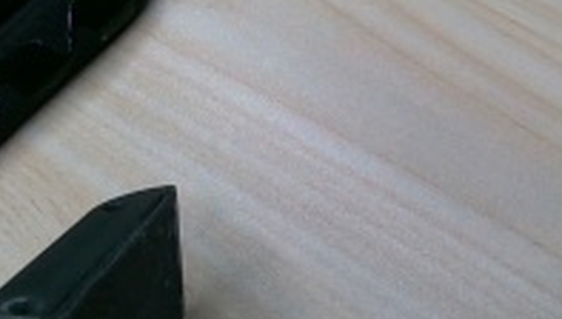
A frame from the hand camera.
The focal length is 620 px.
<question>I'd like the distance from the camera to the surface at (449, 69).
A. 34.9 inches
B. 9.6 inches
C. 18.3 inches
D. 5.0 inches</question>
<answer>D</answer>
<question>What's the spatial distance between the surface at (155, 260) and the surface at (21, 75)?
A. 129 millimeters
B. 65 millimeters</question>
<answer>B</answer>
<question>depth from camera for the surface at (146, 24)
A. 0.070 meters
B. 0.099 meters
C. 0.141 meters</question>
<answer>C</answer>
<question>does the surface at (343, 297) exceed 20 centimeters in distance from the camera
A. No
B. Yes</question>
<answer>A</answer>
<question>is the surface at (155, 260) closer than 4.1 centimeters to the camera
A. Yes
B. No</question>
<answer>B</answer>
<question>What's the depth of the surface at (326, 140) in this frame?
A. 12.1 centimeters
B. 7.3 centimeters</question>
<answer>A</answer>
